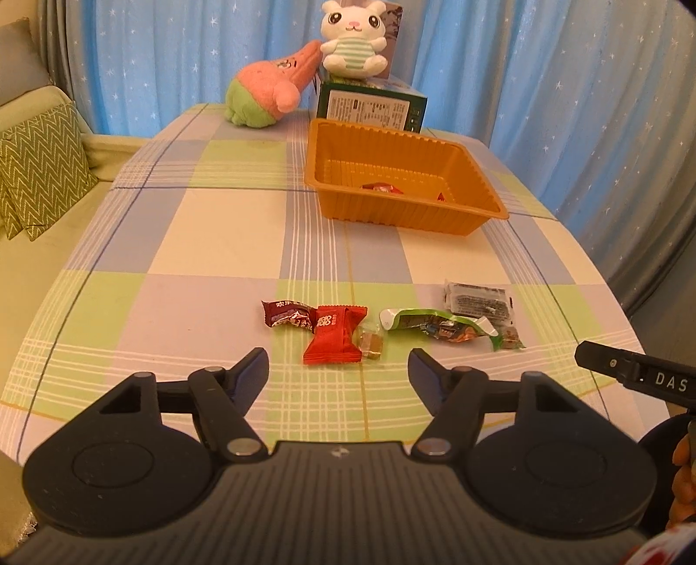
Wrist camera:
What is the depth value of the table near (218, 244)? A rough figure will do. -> 35 centimetres
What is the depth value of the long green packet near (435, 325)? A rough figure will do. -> 29 centimetres
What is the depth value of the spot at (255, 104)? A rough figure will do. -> 55 centimetres
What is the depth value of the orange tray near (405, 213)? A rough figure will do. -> 40 centimetres
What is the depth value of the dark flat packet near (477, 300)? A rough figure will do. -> 32 centimetres
